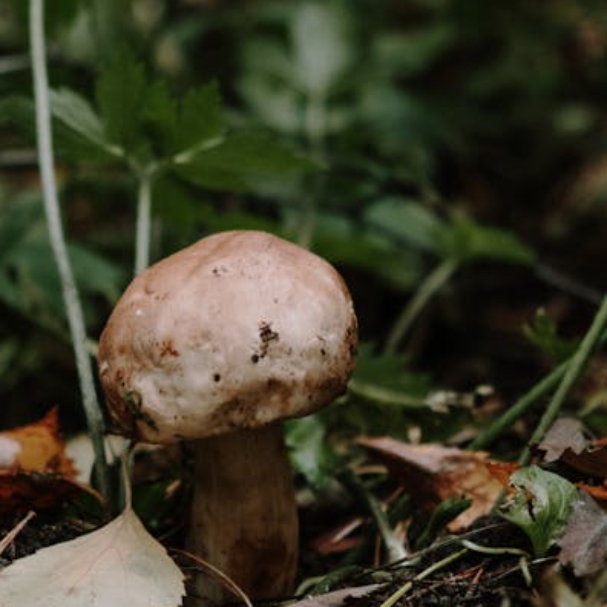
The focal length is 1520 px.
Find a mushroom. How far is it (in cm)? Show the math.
Pixel: (232, 387)
Edge pixels: (226, 233), (253, 598)
Size in the image = √((253 − 226)² + (598 − 233)²) = 366 px
Actual size ≈ 8.2 cm
Depth = focal length × actual size / size in the image = 1520 × 8.2 / 366 = 34.1 cm
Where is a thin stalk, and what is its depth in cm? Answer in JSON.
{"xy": [57, 216], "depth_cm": 41.4}
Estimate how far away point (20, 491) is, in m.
0.38
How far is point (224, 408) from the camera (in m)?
0.34
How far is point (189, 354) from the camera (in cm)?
33.5
